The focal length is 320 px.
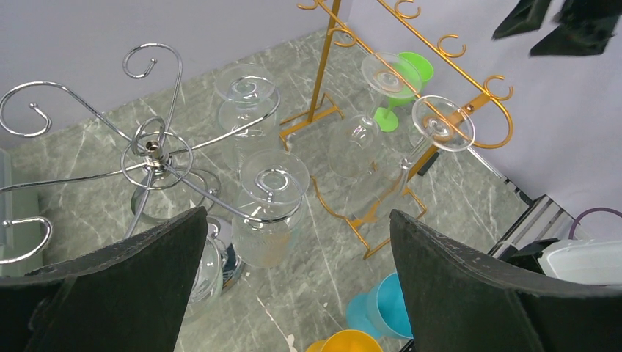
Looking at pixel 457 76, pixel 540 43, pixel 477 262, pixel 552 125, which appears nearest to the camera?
pixel 477 262

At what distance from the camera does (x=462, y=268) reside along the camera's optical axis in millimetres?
81

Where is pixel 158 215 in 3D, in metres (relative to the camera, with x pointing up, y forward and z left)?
(-0.068, 0.562, 0.271)

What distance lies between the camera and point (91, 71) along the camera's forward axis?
22.75 inches

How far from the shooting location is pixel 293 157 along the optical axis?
269 millimetres

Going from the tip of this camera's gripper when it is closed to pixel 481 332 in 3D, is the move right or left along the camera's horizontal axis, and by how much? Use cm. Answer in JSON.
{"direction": "right", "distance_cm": 4.4}

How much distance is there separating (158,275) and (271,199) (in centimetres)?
14.8

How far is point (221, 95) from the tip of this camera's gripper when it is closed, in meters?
0.184

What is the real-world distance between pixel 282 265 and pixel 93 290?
506 mm

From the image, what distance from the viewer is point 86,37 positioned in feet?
1.744

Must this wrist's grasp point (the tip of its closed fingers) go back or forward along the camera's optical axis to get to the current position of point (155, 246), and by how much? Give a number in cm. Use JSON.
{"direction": "back", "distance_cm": 4.9}

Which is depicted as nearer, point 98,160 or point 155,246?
point 155,246

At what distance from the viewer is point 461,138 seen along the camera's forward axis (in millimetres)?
322

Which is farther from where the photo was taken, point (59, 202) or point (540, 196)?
point (540, 196)

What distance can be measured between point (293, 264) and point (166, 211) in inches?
9.66

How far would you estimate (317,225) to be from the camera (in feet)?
1.996

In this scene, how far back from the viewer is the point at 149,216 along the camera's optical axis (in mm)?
560

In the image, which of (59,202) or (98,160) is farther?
(98,160)

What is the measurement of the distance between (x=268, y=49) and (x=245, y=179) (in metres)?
0.663

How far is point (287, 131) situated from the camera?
651 millimetres

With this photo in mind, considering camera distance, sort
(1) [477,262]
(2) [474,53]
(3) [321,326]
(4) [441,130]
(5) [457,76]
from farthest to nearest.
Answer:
(5) [457,76]
(2) [474,53]
(3) [321,326]
(4) [441,130]
(1) [477,262]

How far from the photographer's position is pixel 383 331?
0.405 meters

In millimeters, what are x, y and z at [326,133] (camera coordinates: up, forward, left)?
(102, 721, -38)

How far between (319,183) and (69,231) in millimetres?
450

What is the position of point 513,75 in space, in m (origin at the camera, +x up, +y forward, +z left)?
(0.218, 0.667, -0.432)

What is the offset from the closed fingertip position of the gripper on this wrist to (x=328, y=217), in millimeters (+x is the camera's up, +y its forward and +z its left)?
(-60, 472, -43)

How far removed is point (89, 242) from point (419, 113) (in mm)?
550
